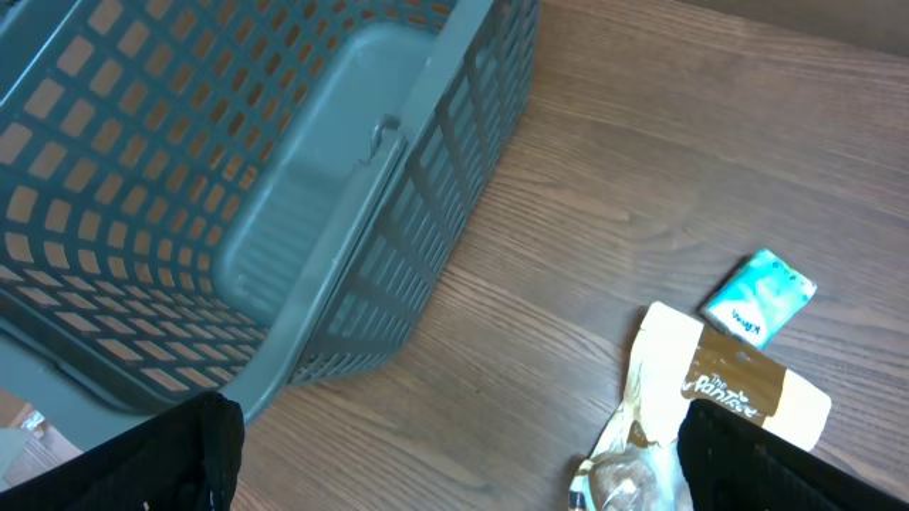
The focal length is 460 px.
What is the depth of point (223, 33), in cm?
40.2
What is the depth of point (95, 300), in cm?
30.0
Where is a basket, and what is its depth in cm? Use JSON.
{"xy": [243, 185], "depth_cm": 47.9}
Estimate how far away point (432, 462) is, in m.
0.419
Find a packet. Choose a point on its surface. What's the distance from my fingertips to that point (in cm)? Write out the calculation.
Where the fingertips would meet: at (451, 419), depth ≈ 9.5 cm
Packet: at (761, 297), depth ≈ 37.8 cm
Ahead = object depth − fingertip depth = 37.8 − 9.5 = 28.3 cm
Right of the fingertips ≈ 25.3 cm
Down from the fingertips ≈ 0.0 cm
Straight-line distance = √(ahead² + right² + down²) = √(28.3² + 25.3² + 0.0²) = 38.0 cm
